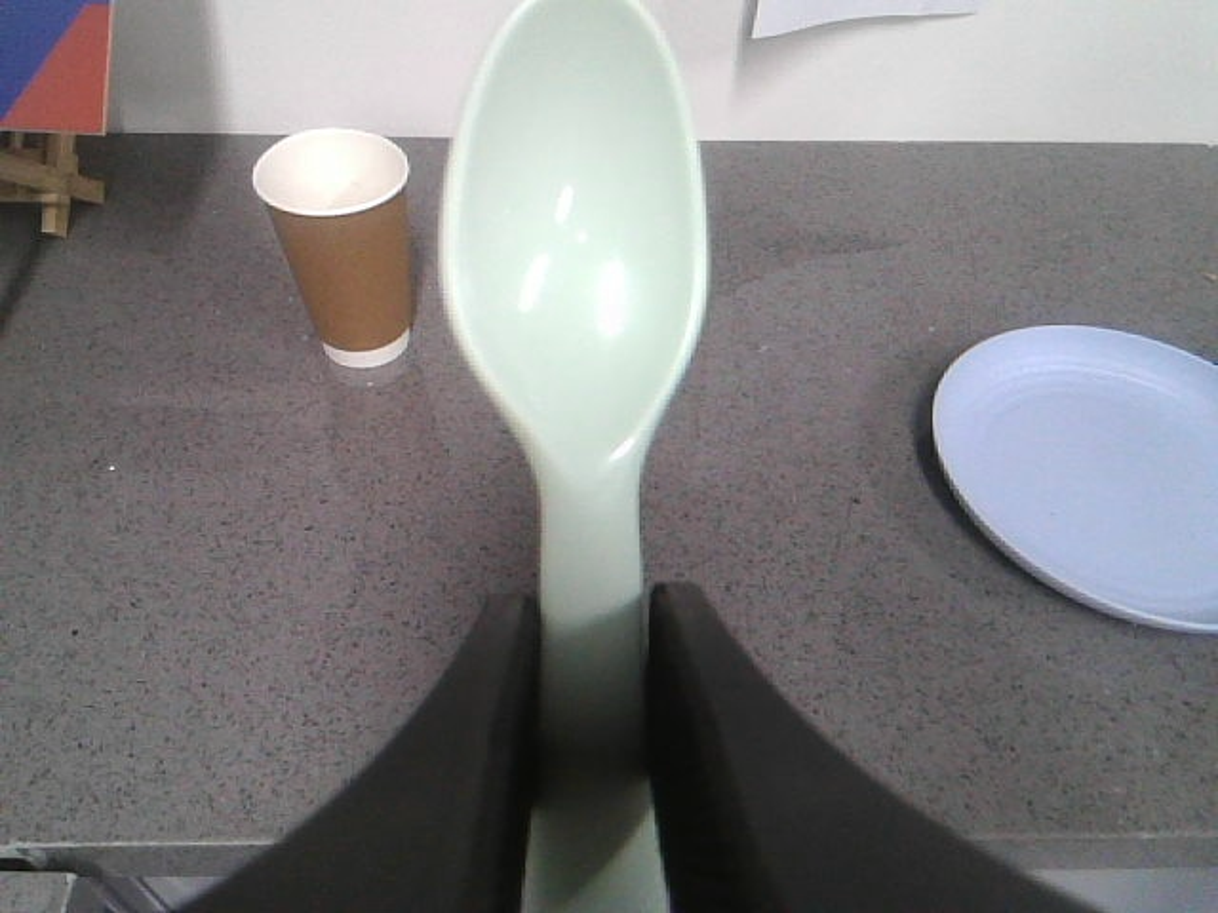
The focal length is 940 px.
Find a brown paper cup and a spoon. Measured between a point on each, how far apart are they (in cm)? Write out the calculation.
Brown paper cup: pixel (332, 185), depth: about 58.7 cm
Spoon: pixel (573, 213), depth: about 14.9 cm
Offset across the image: about 19.4 cm
Depth offset = 58.7 - 14.9 = 43.8 cm
Straight-line distance = sqrt(offset across the image^2 + depth offset^2) = sqrt(19.4^2 + 43.8^2) = 47.9 cm
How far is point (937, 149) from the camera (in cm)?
82.6
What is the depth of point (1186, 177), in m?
0.799
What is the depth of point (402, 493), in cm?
54.6
